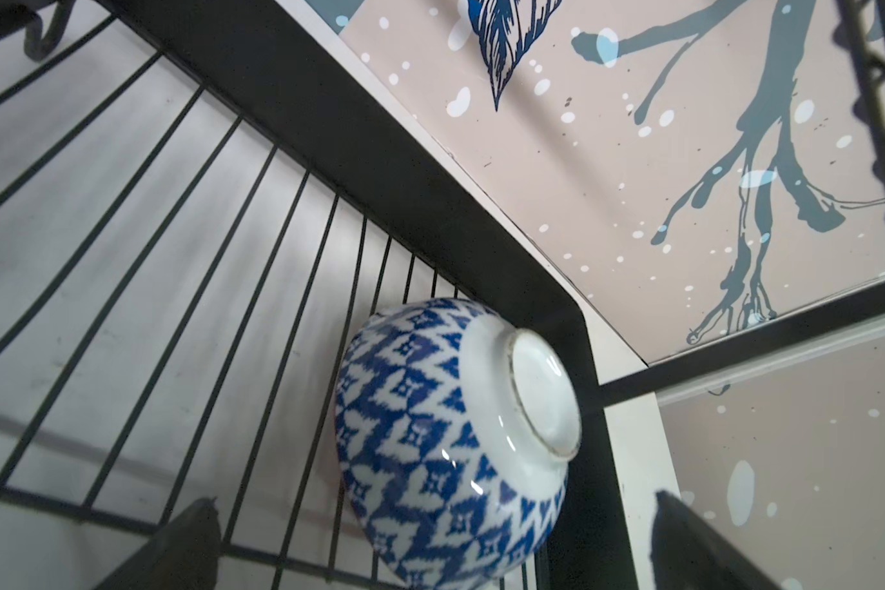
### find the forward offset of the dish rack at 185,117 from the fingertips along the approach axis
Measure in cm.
12.0cm.

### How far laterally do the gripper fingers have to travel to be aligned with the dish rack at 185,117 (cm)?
10.4cm left.

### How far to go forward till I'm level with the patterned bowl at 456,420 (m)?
0.049m.

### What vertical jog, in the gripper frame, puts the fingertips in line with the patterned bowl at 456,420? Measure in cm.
2.1cm down.

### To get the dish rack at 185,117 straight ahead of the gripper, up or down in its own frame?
Up.

